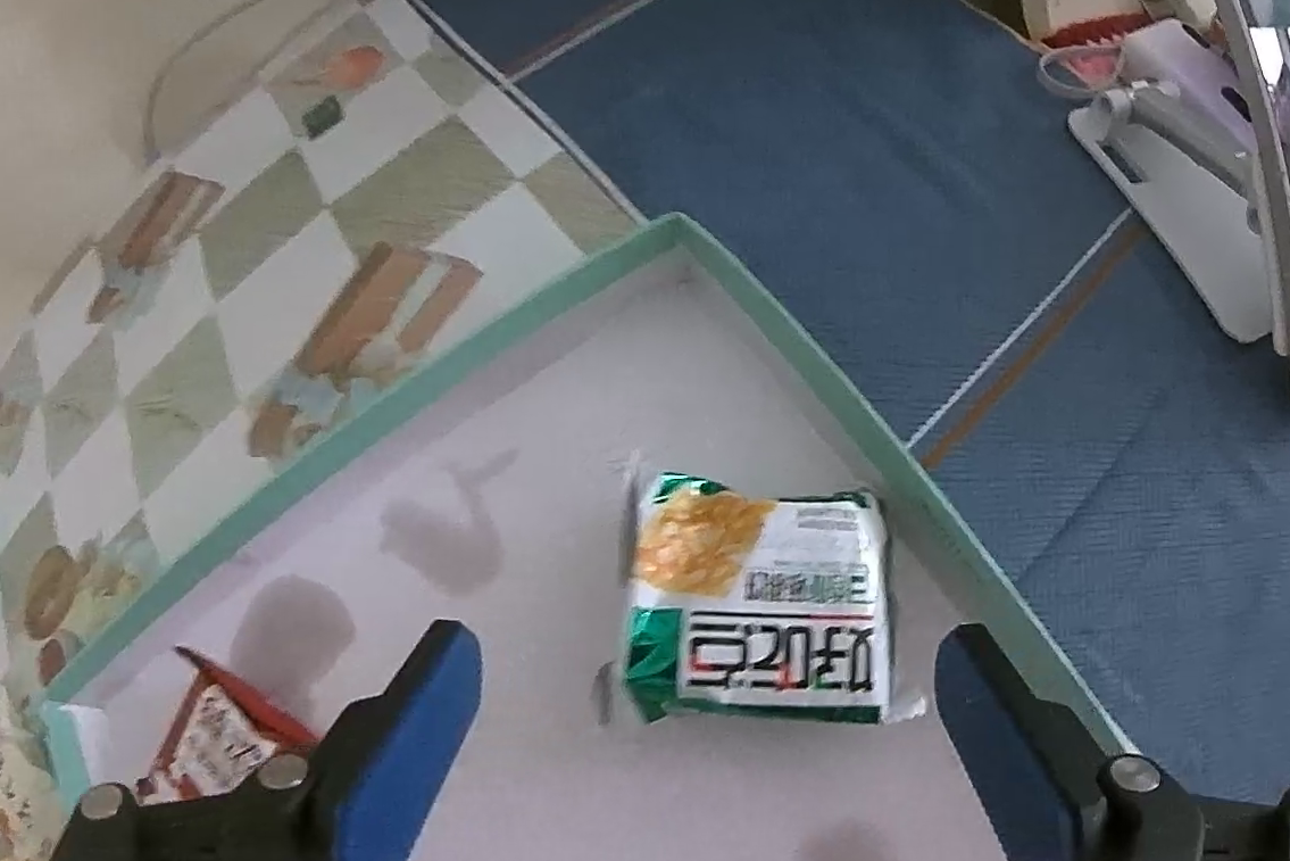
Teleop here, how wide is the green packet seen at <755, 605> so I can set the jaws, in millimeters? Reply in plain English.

It measures about 59 millimetres.

